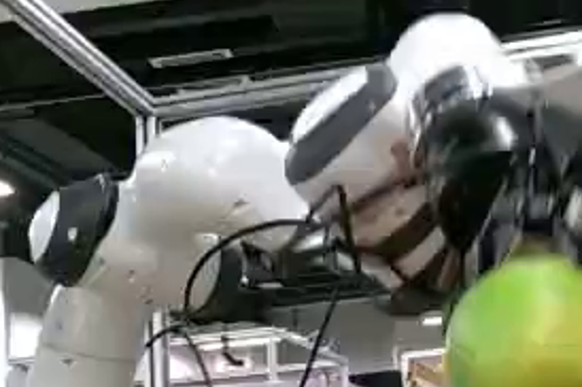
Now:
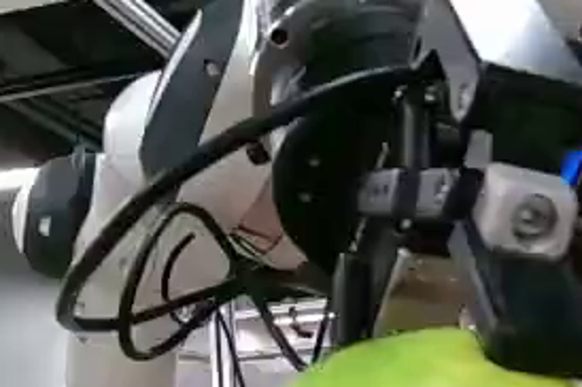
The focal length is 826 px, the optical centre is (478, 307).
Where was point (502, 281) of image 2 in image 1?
moved
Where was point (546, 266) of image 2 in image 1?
moved
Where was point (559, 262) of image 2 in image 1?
moved
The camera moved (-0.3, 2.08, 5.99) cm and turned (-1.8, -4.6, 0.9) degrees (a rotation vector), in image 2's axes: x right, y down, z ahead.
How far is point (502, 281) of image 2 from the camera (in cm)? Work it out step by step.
Match in image 1: it moved, so can't triangulate
Estimated depth ≈ 14.4 cm
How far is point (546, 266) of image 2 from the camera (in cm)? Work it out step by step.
Match in image 1: it moved, so can't triangulate
Estimated depth ≈ 15.2 cm
